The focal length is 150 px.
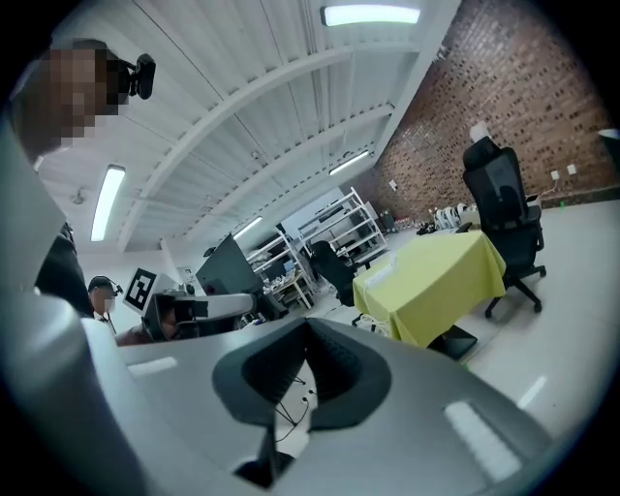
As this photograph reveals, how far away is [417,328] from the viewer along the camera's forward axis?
0.434 metres

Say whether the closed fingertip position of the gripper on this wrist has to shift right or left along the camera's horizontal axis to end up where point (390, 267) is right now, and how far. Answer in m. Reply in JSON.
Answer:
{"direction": "right", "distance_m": 0.472}

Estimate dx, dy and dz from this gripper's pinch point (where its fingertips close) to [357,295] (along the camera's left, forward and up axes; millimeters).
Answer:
(-382, 943, -326)

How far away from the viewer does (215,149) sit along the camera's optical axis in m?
1.582

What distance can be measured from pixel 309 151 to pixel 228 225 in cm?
290.5

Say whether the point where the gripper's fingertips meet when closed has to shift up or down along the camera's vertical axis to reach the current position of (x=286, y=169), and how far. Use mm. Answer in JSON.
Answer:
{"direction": "up", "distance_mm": 1760}

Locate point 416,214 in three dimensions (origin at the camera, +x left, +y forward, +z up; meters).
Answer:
(-3.087, 3.613, 0.908)

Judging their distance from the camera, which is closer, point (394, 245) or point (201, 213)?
point (201, 213)

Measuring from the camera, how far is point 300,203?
171.88 inches

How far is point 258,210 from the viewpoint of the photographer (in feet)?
13.679

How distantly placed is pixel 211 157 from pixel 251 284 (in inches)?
72.22

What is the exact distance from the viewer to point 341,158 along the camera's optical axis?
149.62 inches

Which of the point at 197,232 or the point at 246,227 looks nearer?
the point at 197,232

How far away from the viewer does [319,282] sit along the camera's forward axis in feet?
15.383

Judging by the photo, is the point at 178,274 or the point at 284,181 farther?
the point at 284,181

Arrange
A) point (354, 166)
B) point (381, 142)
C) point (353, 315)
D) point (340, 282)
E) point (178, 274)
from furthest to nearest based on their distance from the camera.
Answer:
point (354, 166), point (381, 142), point (178, 274), point (353, 315), point (340, 282)

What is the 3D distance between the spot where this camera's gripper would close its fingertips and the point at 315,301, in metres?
3.416

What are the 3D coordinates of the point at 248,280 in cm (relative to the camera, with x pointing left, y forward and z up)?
(67.8, 156.3, -38.7)

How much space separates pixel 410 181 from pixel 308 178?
2770mm

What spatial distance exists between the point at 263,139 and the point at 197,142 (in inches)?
41.37

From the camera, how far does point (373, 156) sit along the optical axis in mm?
3983

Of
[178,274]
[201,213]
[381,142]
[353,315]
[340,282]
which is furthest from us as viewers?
[381,142]

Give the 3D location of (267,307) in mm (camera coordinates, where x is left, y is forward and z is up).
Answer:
(600, 2029, -907)

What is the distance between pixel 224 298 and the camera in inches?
6.41

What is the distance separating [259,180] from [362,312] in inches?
107.37

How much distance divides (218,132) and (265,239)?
4.079 metres

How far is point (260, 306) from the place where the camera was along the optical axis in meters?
2.005
